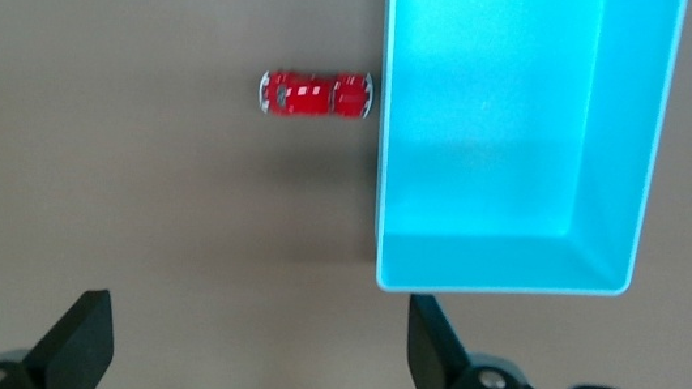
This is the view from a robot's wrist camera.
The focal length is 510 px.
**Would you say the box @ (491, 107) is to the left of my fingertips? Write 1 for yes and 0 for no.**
0

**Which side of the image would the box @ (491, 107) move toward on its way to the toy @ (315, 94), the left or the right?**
left

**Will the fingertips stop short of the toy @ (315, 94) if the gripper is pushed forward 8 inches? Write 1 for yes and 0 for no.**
1

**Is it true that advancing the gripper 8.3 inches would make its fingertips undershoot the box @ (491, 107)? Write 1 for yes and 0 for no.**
1

